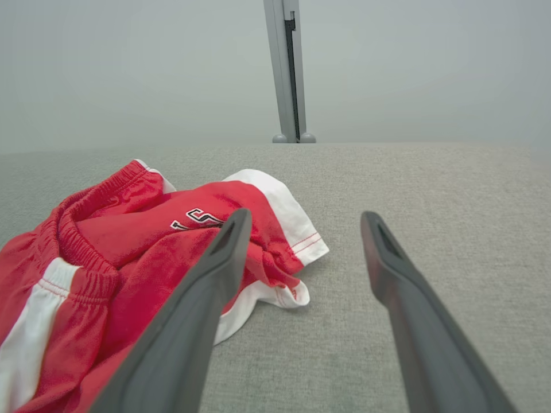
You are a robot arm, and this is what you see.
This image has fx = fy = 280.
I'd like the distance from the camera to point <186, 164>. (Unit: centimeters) 38.6 cm
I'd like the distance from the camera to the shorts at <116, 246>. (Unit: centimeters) 20.1 cm
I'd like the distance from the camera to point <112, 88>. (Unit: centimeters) 73.0 cm
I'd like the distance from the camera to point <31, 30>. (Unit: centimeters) 67.7 cm
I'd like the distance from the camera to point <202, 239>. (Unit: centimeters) 18.2 cm
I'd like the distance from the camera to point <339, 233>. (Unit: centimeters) 24.2 cm
